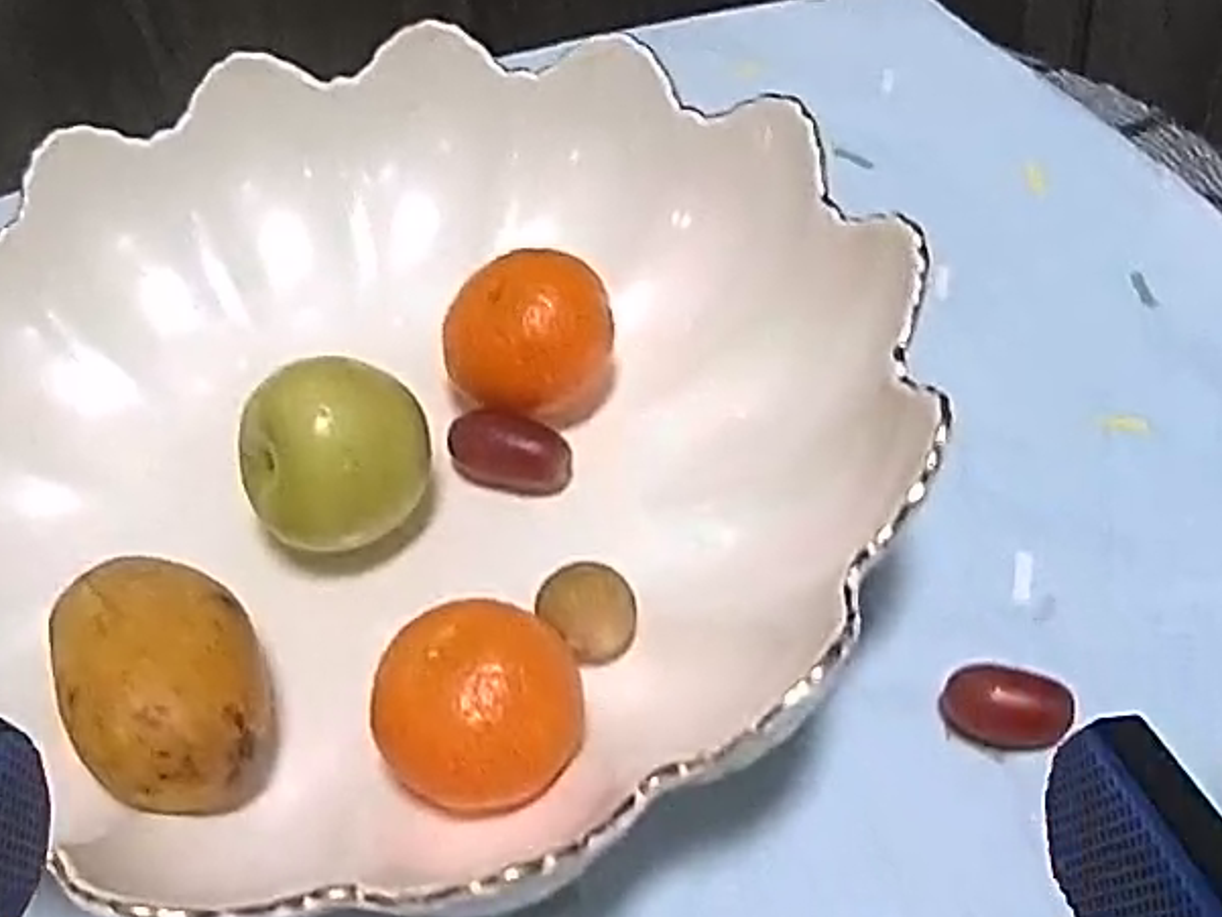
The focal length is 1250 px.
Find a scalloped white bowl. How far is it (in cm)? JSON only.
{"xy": [47, 409], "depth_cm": 34.4}
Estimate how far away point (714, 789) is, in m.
0.27
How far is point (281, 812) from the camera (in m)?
0.26
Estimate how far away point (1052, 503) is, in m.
0.31
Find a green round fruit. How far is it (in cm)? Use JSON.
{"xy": [330, 446], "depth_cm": 29.2}
